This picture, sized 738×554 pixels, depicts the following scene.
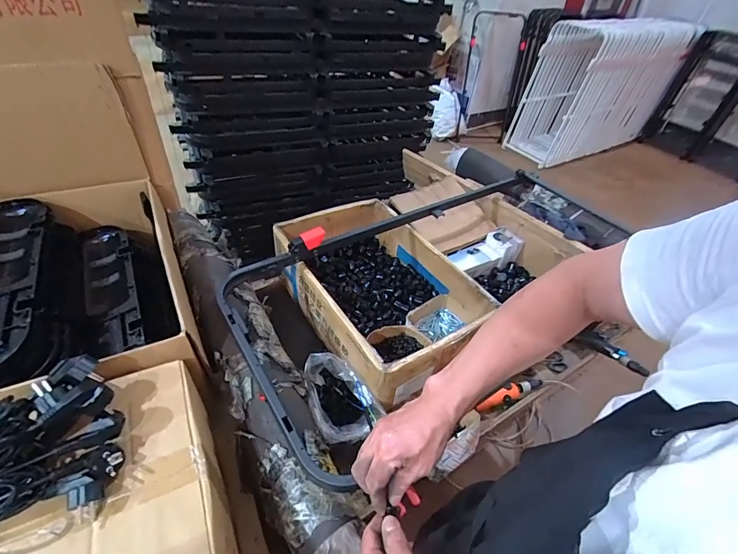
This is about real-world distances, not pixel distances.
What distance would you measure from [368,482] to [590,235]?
3.097 ft

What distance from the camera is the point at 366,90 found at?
147.4 centimetres

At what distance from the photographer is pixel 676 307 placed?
12.41 inches

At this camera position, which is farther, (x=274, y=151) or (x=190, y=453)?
(x=274, y=151)

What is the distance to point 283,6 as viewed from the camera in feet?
4.021

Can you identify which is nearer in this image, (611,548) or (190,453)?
(611,548)

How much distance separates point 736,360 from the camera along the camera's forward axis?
0.758 feet

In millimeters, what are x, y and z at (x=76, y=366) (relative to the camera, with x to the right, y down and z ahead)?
(-378, 115, 476)

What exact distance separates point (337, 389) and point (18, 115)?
33.58 inches

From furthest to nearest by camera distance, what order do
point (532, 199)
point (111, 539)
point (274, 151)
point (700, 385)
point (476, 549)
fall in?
point (274, 151) → point (532, 199) → point (111, 539) → point (476, 549) → point (700, 385)

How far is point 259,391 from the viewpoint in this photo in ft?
1.961

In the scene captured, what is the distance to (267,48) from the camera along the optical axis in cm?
126.8

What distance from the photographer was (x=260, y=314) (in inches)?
28.86

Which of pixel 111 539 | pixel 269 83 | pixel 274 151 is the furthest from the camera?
pixel 274 151

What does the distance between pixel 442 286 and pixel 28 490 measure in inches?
32.82

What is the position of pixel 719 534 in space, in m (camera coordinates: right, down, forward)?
(0.202, 0.148, 0.212)

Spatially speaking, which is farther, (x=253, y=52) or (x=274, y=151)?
(x=274, y=151)

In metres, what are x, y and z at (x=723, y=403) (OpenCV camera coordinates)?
(0.221, 0.079, 0.229)

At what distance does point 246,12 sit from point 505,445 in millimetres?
1794

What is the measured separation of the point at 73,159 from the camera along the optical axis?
82.6 centimetres

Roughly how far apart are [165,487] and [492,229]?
3.351ft

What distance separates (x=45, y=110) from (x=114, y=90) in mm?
139

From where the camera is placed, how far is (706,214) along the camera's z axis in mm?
316
